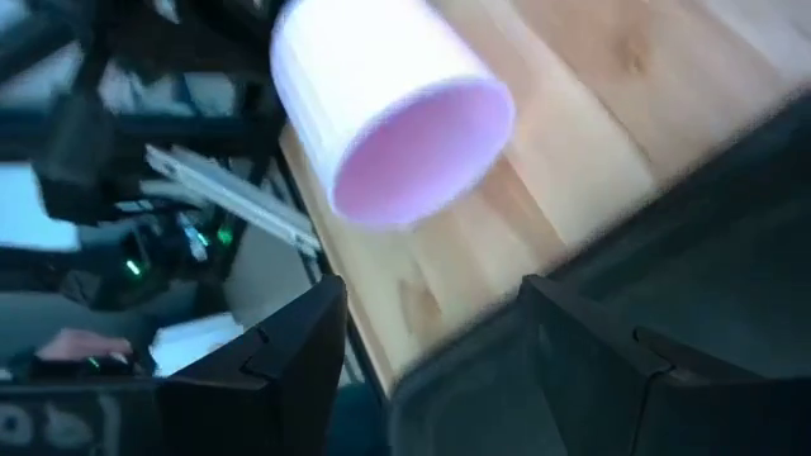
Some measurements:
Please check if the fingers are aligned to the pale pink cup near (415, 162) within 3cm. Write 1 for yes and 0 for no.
1
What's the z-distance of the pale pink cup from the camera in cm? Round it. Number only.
20
